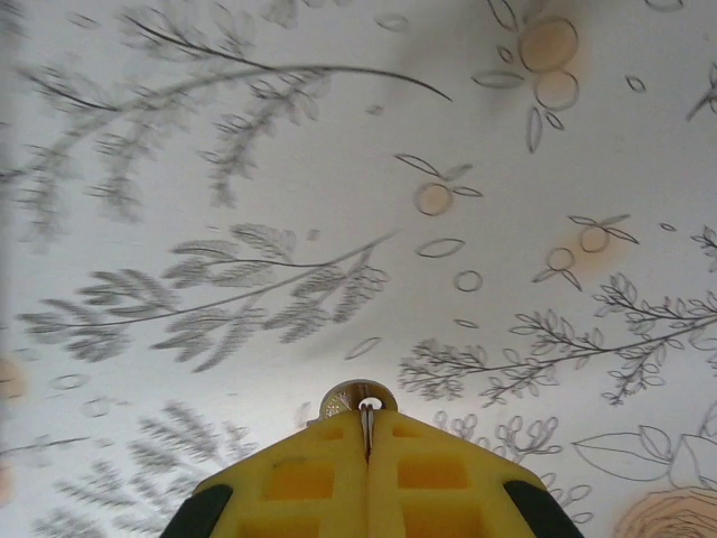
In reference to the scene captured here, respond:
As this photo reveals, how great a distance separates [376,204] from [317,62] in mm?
37

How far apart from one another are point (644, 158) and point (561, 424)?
2.77 inches

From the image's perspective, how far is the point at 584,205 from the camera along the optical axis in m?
0.105

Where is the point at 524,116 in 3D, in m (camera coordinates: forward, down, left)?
(0.102, -0.036, -0.038)

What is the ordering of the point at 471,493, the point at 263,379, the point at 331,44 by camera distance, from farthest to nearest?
the point at 263,379 > the point at 331,44 > the point at 471,493

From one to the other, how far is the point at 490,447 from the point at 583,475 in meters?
0.027

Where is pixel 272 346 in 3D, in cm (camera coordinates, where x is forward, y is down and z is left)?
(12.1, 2.2, 2.5)

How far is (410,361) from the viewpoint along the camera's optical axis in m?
0.118

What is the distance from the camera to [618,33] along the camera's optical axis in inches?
3.79

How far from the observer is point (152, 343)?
0.125 m

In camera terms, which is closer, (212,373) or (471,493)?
(471,493)

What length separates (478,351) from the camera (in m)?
0.115

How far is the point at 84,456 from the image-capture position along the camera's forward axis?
13.6 centimetres

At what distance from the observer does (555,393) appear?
115mm

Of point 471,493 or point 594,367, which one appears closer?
point 471,493

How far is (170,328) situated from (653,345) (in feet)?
0.424

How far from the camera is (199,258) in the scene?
118 millimetres
